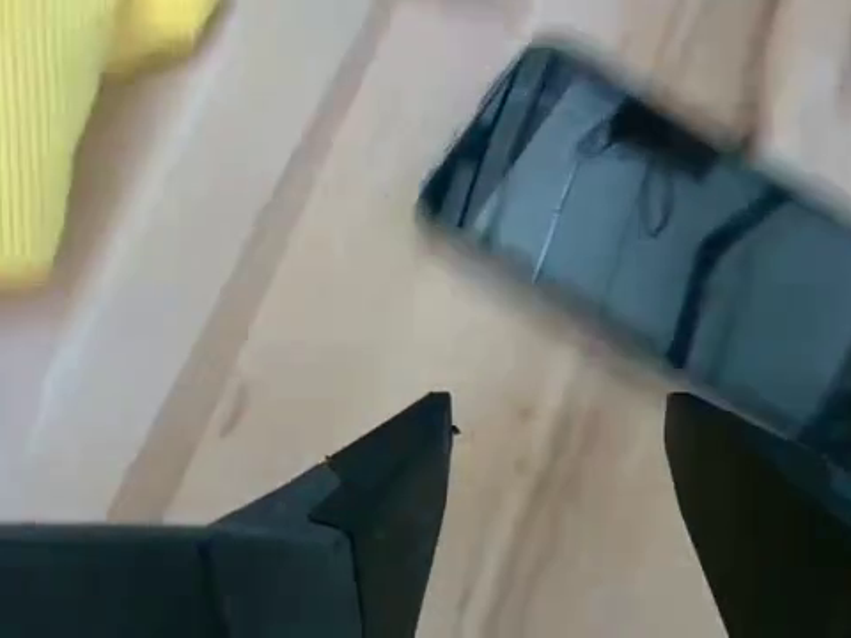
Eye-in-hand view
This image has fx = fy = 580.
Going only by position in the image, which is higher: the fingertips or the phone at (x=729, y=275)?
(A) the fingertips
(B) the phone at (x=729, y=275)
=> B
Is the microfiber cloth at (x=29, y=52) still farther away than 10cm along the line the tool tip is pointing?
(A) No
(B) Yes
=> A
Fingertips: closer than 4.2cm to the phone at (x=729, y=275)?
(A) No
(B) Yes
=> A
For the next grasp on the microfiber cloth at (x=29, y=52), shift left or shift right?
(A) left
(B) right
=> A
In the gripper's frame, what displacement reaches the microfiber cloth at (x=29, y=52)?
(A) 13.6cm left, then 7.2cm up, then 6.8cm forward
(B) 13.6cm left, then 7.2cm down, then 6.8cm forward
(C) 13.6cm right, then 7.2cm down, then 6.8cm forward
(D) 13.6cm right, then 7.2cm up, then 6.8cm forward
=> A
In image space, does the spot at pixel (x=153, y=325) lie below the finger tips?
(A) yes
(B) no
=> B
